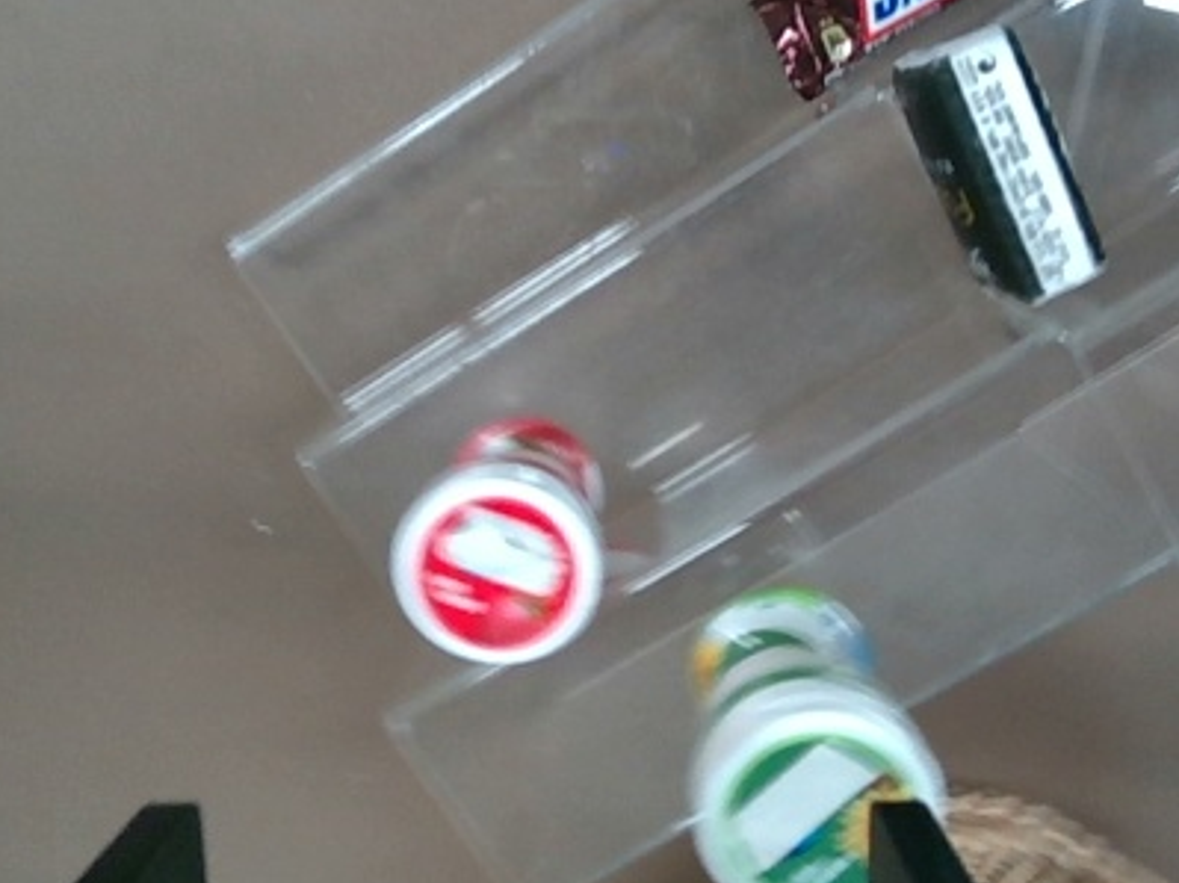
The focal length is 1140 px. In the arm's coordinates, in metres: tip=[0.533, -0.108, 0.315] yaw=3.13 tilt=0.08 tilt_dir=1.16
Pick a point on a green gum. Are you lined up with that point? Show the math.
Green gum: at (811, 789)
Spot straight below the gripper: (611, 428)
Offset right in the picture ≈ 0.050 m
Offset up in the picture ≈ -0.051 m
Picture right, in the arm's axes = (cos(yaw), sin(yaw)) = (cos(3.13), sin(3.13)) = (-1.000, 0.012)
Picture up, in the arm's axes = (-sin(yaw), cos(yaw)) = (-0.012, -1.000)
Move = offset right × picture right + offset up × picture up = 0.050 × (-1.000, 0.012) + (-0.051) × (-0.012, -1.000) = (-0.049, 0.052) m
New position = tip + move = (0.533, -0.108) + (-0.049, 0.052) = (0.484, -0.056) m
Distance to move = √((-0.049)² + 0.052²) = 0.071 m
Lined up (within 0.02 m)? 0.071 ≥ 0.02, so no
